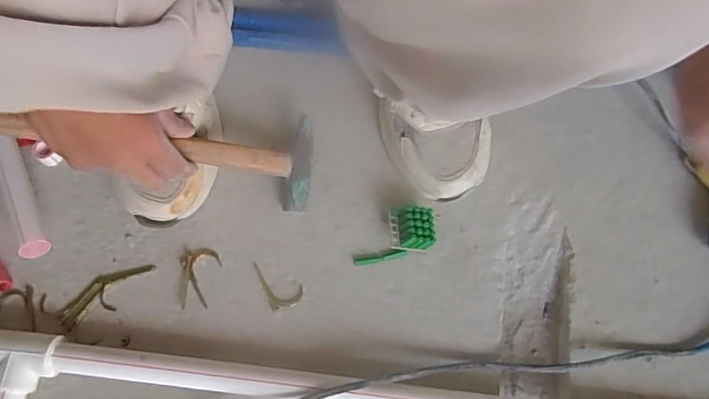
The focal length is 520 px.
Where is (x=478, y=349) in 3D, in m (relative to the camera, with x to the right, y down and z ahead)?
(0.118, 0.142, 0.493)

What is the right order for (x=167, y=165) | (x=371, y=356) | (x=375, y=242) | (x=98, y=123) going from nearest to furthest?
(x=98, y=123)
(x=167, y=165)
(x=371, y=356)
(x=375, y=242)

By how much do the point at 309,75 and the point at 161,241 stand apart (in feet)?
0.78

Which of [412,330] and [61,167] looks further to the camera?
[61,167]

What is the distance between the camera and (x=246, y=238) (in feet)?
1.73

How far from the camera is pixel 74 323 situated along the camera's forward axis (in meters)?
0.49

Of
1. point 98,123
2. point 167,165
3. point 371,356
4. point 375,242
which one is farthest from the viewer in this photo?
point 375,242

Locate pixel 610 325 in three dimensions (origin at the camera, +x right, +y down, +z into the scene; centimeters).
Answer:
(24.8, 12.2, 50.4)

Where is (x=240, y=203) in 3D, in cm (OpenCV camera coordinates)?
(-11.9, 0.4, 54.3)

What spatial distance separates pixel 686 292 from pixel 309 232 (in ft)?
1.25

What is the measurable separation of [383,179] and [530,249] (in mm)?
170

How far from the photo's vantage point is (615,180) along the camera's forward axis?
561 millimetres

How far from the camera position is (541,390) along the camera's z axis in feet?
1.66

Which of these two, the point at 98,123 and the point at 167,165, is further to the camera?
the point at 167,165

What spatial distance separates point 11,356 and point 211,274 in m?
0.18

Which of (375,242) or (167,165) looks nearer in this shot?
(167,165)

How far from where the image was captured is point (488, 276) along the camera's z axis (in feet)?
1.73

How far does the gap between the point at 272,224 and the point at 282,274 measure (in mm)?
54

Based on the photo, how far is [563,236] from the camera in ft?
1.78

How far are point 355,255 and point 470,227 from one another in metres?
0.12

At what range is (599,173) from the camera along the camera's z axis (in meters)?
0.56

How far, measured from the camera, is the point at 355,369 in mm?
478

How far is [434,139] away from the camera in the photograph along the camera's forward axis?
1.703ft
